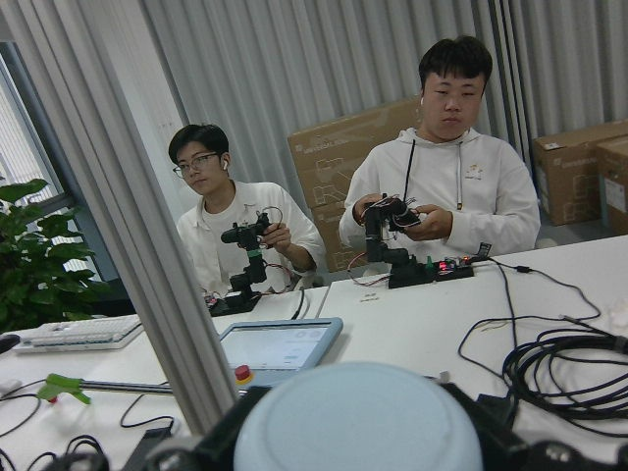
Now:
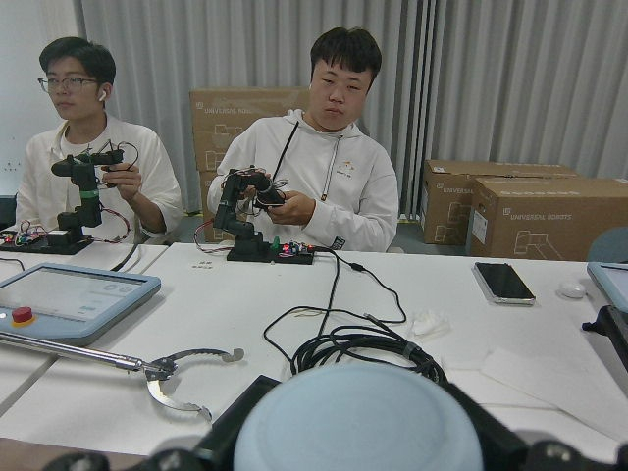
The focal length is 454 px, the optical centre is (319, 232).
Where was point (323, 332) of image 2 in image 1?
[518, 341]
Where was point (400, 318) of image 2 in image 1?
[593, 313]
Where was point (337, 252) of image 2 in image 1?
[495, 258]
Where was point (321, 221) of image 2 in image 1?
[462, 230]
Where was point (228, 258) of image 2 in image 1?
[389, 286]
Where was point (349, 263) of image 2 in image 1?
[514, 267]
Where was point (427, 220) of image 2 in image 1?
[551, 201]
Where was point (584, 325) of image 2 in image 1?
out of view
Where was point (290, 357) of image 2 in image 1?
[498, 372]
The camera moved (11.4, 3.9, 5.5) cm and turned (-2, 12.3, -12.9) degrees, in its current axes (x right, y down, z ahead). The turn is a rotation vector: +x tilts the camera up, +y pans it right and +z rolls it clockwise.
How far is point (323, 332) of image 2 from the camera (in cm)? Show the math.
Match in image 1: (518, 341)
Lens distortion: small
Without the rotation = (518, 341) rotated by (2, -12.3, 12.9) degrees = (385, 347)
Shift in x = 385 - 323 = 62 px
Pixels from centre = 385 - 319 = 66 px
Depth = (focal length * move right - pixels from centre * move ahead) / shift = (454 * 11.4 - 66 * 5.5) / 62 = (5175.6 - 363) / 62 = 4812.6 / 62 = 77.6 cm
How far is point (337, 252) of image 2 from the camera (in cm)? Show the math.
Match in image 1: (495, 258)
Lens distortion: small
Without the rotation = (495, 258) rotated by (2, -12.3, 12.9) degrees = (383, 267)
Shift in x = 383 - 337 = 46 px
Pixels from centre = 383 - 319 = 64 px
Depth = (focal length * move right - pixels from centre * move ahead) / shift = (454 * 11.4 - 64 * 5.5) / 46 = (5175.6 - 352) / 46 = 4823.6 / 46 = 104.9 cm
